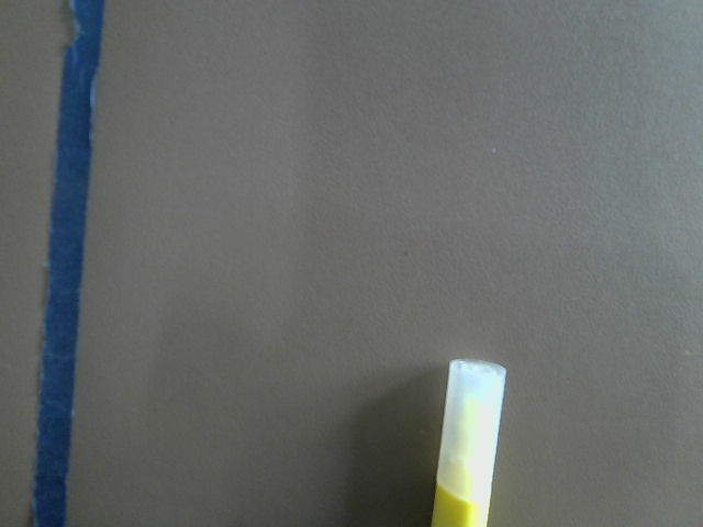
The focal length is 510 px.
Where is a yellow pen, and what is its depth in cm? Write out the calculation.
Position in the image: (469, 461)
Edge pixels: (440, 441), (496, 448)
Span in pixels = √((496 − 440)² + (448 − 441)²) = 56 px
True span ≈ 1.6 cm
Distance from the camera = focal length × true span ÷ span in pixels = 510 × 1.6 ÷ 56 = 14.6 cm
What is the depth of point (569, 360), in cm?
15.0
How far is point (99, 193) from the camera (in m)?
0.143
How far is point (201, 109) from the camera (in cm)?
14.1
